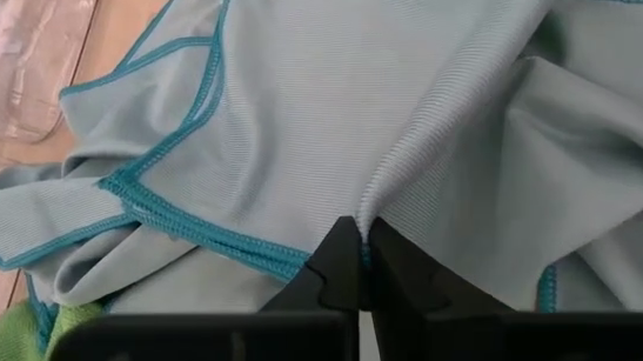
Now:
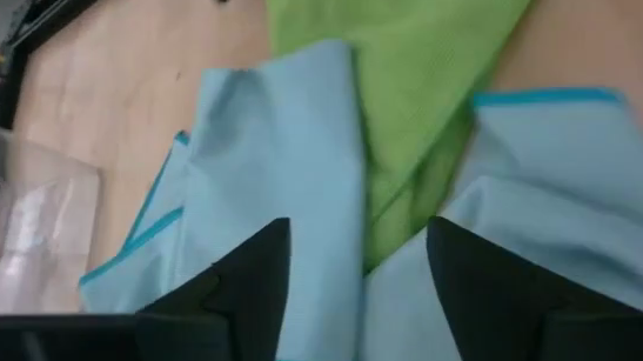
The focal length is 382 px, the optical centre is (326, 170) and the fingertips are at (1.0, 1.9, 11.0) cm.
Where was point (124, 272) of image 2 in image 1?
[111, 92]
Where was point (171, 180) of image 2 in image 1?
[179, 12]
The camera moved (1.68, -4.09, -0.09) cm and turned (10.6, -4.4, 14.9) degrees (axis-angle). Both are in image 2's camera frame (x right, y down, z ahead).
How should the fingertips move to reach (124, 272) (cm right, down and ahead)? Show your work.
In image 1: (111, 92)
Lens distortion: small
With the camera's turn undone = (111, 92) rotated by (-10.6, 4.4, -14.9) degrees = (146, 216)
Parallax in y = 216 - 272 = -56 px
Pixels from centre = 216 - 170 = 46 px
Depth = (focal length * move down - pixels from centre * move ahead) / parallax = (382 * (-4.09) - 46 * (-0.09)) / (-56) = (-1562.38 - (-4.14)) / (-56) = -1558.24 / (-56) = 27.8 cm
Right of the camera: about -14.8 cm
Down from the camera: about 7.5 cm
From the fingertips = (right, down, depth) - fingertips = (-14.8, 7.5, 27.8) - (1.0, 1.9, 11.0) = (-15.8, 5.6, 16.8) cm
Would closing now pinch that exact spot? no
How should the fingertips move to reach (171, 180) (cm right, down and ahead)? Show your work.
In image 1: (179, 12)
Lens distortion: small
With the camera's turn undone = (179, 12) rotated by (-10.6, 4.4, -14.9) degrees = (194, 128)
Parallax in y = 128 - 180 = -52 px
Pixels from centre = 128 - 170 = -42 px
Depth = (focal length * move down - pixels from centre * move ahead) / parallax = (382 * (-4.09) - (-42) * (-0.09)) / (-52) = (-1562.38 - 3.78) / (-52) = -1566.16 / (-52) = 30.1 cm
Right of the camera = (x - centre x) * depth / focal length = (171 - 326) * 30.1 / 382 = -12.2 cm
Down from the camera = (y - centre y) * depth / focal length = (180 - 170) * 30.1 / 382 = 0.8 cm
From the fingertips = (right, down, depth) - fingertips = (-12.2, 0.8, 30.1) - (1.0, 1.9, 11.0) = (-13.2, -1.1, 19.1) cm
Would closing now pinch that exact spot? no
